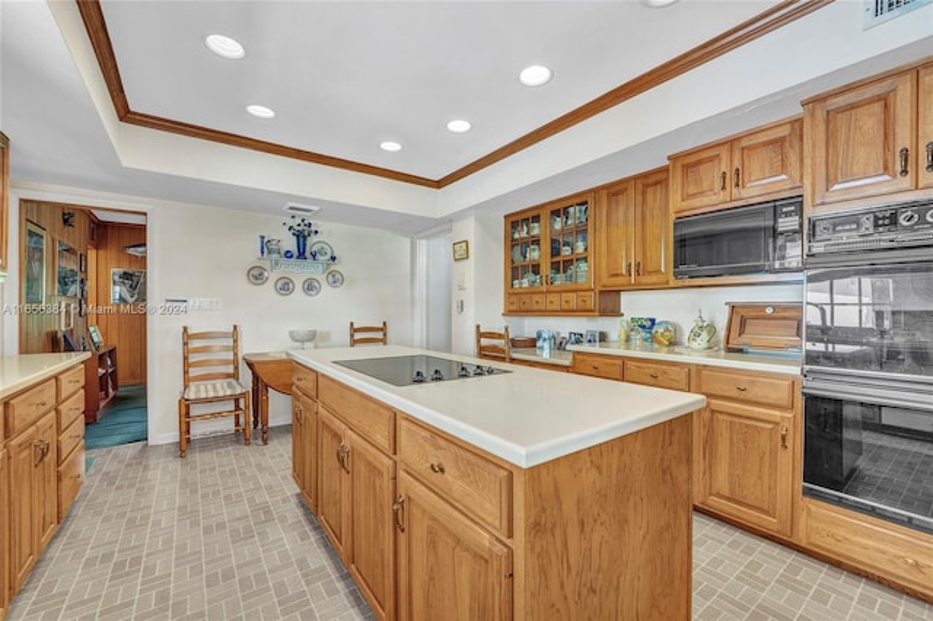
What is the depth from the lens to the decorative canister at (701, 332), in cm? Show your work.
Edge pixels: (701, 310), (701, 350)
Real size across the line of sight ≈ 25.5 cm
Size in the image = 350 - 310 = 40 px
Focal length ≈ 410 px
Depth = focal length × real size / size in the image = 410 × 25.5 / 40 = 261.4 cm
